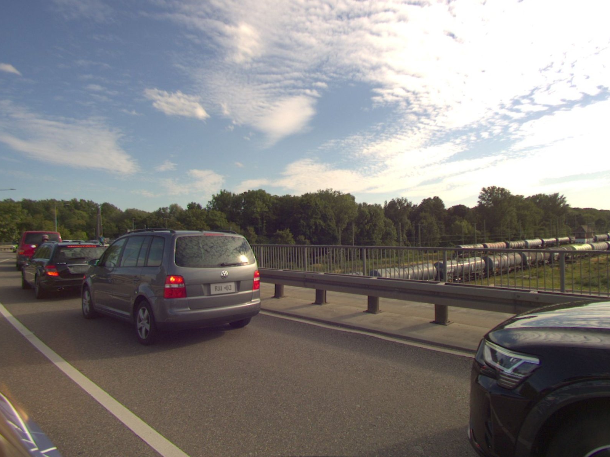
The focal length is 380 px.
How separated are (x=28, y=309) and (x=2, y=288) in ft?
18.1

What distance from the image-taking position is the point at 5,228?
7473 cm

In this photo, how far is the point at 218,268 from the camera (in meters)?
5.35

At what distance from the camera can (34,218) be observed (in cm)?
8184

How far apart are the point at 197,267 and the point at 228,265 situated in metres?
0.42

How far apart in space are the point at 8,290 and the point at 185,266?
9959 millimetres

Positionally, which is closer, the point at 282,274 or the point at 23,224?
the point at 282,274

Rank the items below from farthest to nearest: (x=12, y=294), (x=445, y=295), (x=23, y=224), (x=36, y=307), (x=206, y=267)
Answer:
(x=23, y=224)
(x=445, y=295)
(x=12, y=294)
(x=36, y=307)
(x=206, y=267)

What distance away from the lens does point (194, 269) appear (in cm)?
525

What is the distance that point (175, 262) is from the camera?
520 centimetres

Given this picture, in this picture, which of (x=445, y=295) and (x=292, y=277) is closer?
(x=292, y=277)

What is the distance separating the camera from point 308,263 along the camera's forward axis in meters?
11.9

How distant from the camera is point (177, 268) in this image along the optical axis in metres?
5.15

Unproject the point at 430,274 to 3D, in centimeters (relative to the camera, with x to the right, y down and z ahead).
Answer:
(301, 108, 904)

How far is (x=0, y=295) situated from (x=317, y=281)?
919 cm

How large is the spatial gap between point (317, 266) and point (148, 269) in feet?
22.0

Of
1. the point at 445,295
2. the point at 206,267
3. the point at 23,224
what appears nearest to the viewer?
the point at 206,267

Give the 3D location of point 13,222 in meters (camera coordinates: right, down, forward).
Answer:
(-56.29, -1.05, 75.63)

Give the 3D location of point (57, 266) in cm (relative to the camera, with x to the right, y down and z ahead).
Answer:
(-602, 91, 950)

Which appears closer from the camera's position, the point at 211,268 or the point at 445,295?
the point at 211,268

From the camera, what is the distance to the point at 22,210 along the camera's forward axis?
264 ft

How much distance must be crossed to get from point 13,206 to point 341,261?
9262cm

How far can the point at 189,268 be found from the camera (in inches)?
205
